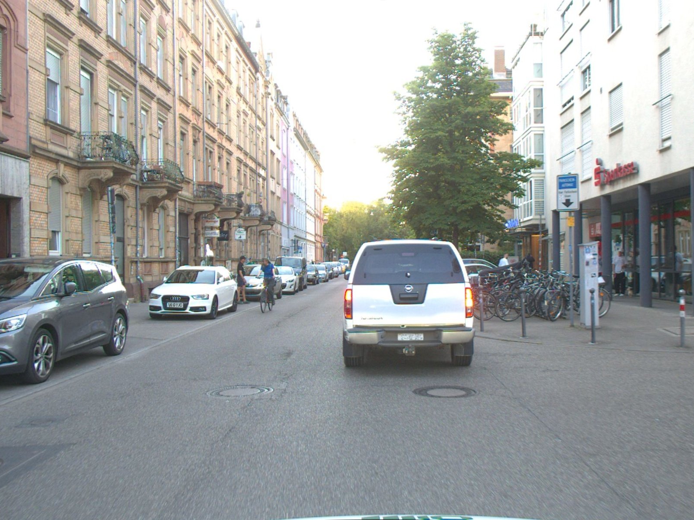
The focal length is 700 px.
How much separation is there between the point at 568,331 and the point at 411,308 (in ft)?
21.5

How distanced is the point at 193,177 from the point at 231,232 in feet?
31.4

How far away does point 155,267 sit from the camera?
29502mm

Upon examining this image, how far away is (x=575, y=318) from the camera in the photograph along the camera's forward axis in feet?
55.0

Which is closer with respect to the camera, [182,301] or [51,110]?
[182,301]

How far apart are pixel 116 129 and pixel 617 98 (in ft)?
56.3

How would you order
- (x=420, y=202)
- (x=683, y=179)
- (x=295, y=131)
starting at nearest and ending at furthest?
(x=683, y=179) < (x=420, y=202) < (x=295, y=131)

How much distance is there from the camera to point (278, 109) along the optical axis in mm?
65243

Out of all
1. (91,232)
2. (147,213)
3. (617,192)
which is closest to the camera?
(617,192)

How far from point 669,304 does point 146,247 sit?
19.9 m

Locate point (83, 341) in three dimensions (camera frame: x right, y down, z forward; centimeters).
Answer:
(-402, 118, 1088)

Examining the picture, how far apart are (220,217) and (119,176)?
58.3 ft

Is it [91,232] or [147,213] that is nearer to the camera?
[91,232]

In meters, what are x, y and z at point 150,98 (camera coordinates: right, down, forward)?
(-8.00, -6.28, 28.97)

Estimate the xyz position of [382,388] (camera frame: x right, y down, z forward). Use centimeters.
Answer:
(43, 149, 854)

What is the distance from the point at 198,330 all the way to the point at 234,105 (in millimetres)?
31290

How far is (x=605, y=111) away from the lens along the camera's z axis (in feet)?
69.6

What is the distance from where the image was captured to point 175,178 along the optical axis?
92.9 feet

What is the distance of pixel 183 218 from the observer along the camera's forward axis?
3461cm

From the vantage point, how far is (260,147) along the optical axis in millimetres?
56238

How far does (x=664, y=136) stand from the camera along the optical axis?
55.7ft

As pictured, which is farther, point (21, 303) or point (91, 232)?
point (91, 232)

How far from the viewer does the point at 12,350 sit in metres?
9.08
